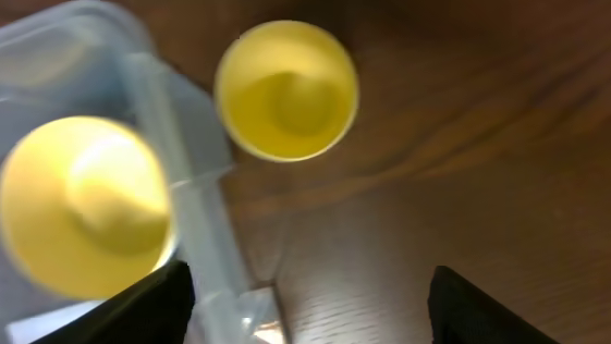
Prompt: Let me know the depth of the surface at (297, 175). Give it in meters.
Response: 0.278 m

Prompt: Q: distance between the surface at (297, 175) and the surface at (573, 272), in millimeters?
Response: 220 mm

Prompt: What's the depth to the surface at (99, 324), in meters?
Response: 0.067 m

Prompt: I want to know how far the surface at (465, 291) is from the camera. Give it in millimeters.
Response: 76 mm

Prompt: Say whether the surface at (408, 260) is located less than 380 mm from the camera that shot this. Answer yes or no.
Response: Yes

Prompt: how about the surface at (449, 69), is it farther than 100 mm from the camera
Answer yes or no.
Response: Yes

